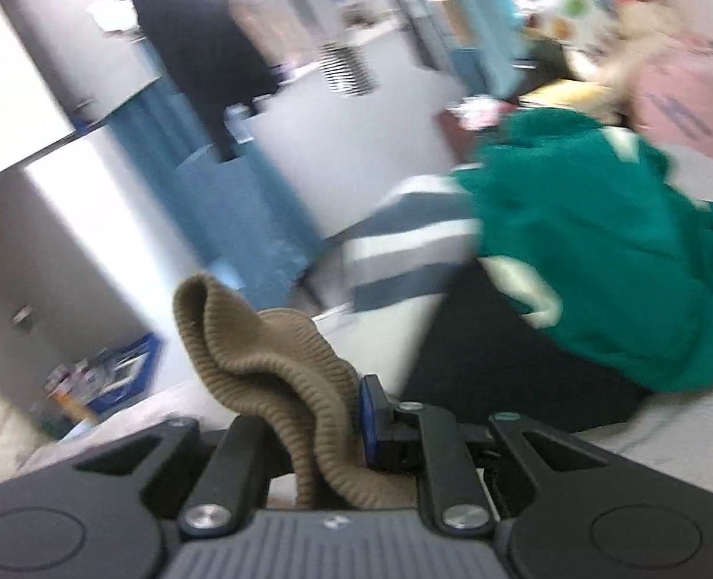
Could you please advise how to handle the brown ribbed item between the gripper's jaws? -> Please hold it gently so that it doesn't snag or stretch.
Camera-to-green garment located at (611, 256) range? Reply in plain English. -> 36.2 cm from the camera.
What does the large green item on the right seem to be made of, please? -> It seems to be made of soft fabric.
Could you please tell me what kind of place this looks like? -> A cluttered, lived-in room
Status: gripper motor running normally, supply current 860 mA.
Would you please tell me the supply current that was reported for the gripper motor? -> The reported supply current is 860 mA.
